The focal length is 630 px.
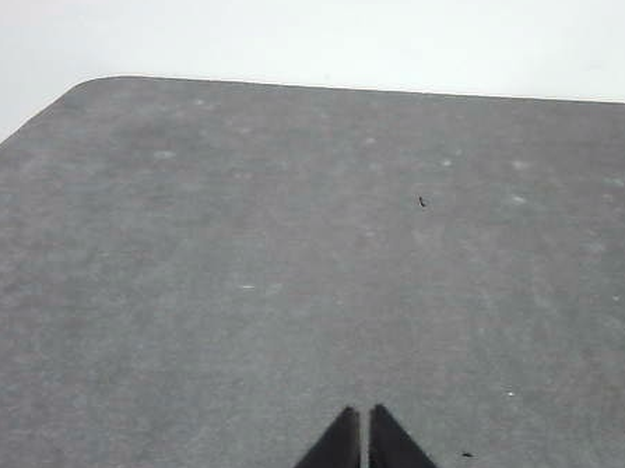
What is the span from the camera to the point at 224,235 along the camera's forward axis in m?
0.425

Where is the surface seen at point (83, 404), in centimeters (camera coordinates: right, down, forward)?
(-10.2, 7.6, 29.0)

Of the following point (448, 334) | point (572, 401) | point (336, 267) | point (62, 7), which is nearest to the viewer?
point (572, 401)

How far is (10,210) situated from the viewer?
450 millimetres

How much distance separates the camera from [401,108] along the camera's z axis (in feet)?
2.181

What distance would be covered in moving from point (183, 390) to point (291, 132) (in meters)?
0.347

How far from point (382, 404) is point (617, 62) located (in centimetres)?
54.1

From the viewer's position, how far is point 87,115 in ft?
2.039

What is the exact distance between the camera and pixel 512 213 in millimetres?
461

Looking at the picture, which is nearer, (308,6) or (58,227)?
(58,227)

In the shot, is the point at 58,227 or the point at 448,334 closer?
the point at 448,334

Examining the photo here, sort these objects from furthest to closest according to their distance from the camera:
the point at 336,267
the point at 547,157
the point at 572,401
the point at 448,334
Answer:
1. the point at 547,157
2. the point at 336,267
3. the point at 448,334
4. the point at 572,401

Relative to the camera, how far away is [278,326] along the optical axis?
340 millimetres

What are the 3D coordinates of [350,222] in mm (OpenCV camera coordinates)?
(26, -8, 443)

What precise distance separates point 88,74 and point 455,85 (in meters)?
0.394

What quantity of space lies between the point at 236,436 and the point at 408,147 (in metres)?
0.360

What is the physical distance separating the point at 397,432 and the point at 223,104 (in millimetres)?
590

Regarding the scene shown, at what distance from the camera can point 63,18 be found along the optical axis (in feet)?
2.273

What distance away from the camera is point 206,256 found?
0.402 m

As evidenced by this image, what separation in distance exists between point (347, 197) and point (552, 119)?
0.293 m

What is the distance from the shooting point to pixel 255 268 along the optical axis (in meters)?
0.389

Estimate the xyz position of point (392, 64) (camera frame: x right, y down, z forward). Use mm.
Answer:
(85, -180, 686)

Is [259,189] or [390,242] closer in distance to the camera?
[390,242]
